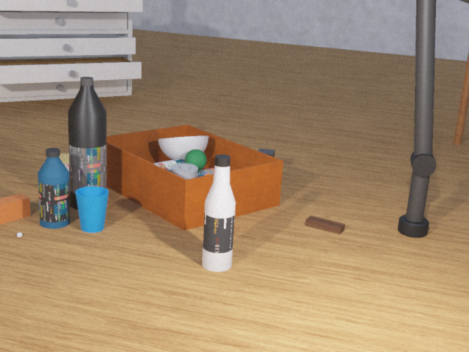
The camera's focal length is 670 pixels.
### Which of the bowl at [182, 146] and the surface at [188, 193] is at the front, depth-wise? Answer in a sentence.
When the bowl at [182, 146] and the surface at [188, 193] are compared by distance to the camera, the closer is the surface at [188, 193].

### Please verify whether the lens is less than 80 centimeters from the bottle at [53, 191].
no

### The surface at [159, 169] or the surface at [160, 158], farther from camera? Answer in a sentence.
Of the surface at [159, 169] and the surface at [160, 158], the camera is farther from the surface at [160, 158].

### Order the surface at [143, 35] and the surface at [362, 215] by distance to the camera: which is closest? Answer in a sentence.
In the comparison between the surface at [143, 35] and the surface at [362, 215], the closer to the camera is the surface at [362, 215].

